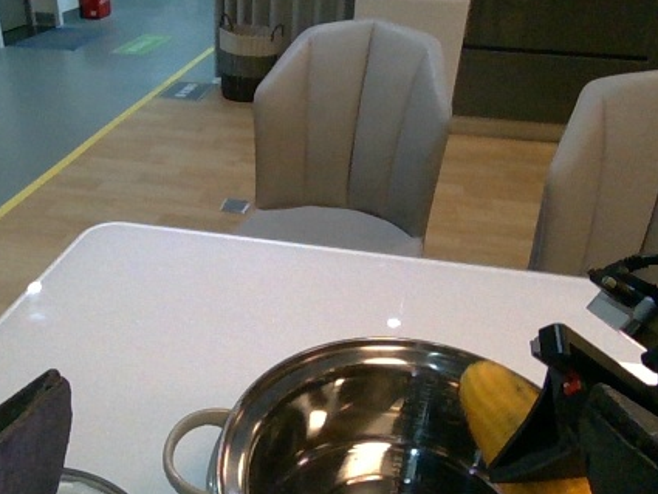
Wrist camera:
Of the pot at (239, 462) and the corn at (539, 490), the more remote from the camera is the pot.
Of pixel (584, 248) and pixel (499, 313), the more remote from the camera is pixel (584, 248).
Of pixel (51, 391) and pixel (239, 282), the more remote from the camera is pixel (239, 282).
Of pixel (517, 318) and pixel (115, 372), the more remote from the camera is pixel (517, 318).
